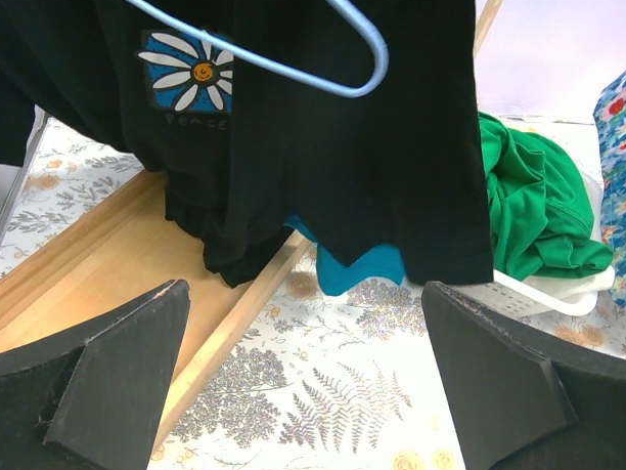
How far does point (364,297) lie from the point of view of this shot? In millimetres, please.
The depth is 530 mm.

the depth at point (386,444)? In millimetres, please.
It's 424 mm away.

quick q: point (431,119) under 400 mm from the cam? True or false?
true

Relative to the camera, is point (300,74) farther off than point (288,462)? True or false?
false

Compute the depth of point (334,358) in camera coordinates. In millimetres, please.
473 mm, roughly.

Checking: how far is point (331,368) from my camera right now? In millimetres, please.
Close to 466 mm.

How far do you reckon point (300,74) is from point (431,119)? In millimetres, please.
approx 86 mm

